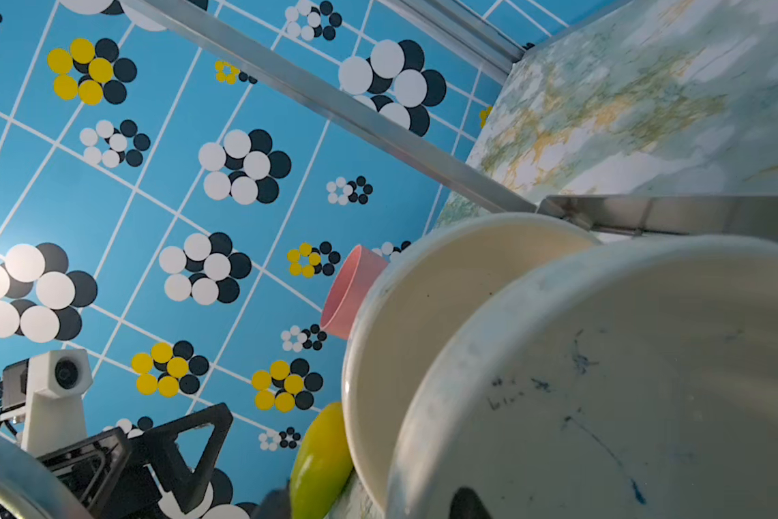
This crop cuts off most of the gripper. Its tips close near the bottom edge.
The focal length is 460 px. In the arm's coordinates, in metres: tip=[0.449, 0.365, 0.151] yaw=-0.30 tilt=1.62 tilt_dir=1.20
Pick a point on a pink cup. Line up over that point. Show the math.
Pink cup: at (364, 264)
Spot straight below the gripper: below the picture
Offset right in the picture: about -0.053 m
Offset up in the picture: about 0.284 m
Picture right, in the arm's axes = (cos(yaw), sin(yaw)) = (cos(-0.30), sin(-0.30)) = (0.955, -0.296)
Picture up, in the arm's axes = (-sin(yaw), cos(yaw)) = (0.296, 0.955)
Move = offset right * picture right + offset up * picture up = -0.053 * (0.955, -0.296) + 0.284 * (0.296, 0.955) = (0.033, 0.287) m
Goal = tip + move = (0.449, 0.365) + (0.033, 0.287) = (0.482, 0.652) m
Distance to move = sqrt(0.033^2 + 0.287^2) = 0.289 m
Lined up before the move (within 0.02 m)? 0.289 >= 0.02, so no
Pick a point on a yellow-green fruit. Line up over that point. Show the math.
Yellow-green fruit: at (324, 465)
Spot straight below the gripper: below the picture
Offset right in the picture: about -0.244 m
Offset up in the picture: about 0.280 m
Picture right, in the arm's axes = (cos(yaw), sin(yaw)) = (cos(-0.30), sin(-0.30)) = (0.955, -0.296)
Picture up, in the arm's axes = (-sin(yaw), cos(yaw)) = (0.296, 0.955)
Move = offset right * picture right + offset up * picture up = -0.244 * (0.955, -0.296) + 0.280 * (0.296, 0.955) = (-0.150, 0.340) m
Goal = tip + move = (0.449, 0.365) + (-0.150, 0.340) = (0.299, 0.705) m
Distance to move = sqrt((-0.150)^2 + 0.340^2) = 0.372 m
Lined up before the move (within 0.02 m)? 0.372 >= 0.02, so no
